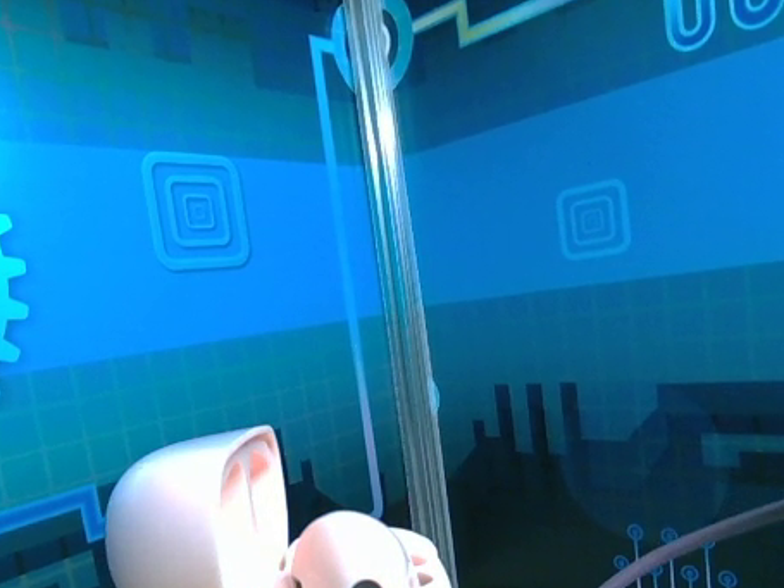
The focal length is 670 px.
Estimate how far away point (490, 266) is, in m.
0.800
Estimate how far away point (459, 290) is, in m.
0.836
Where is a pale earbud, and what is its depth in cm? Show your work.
Location: (350, 578)
Endpoints: (292, 557), (412, 583)
Size in the image = sqrt((412 - 292)^2 + (583 - 557)^2) = 123 px
Real size: about 1.3 cm
Depth = focal length * real size / size in the image = 670 * 1.3 / 123 = 7.1 cm
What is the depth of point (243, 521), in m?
0.075
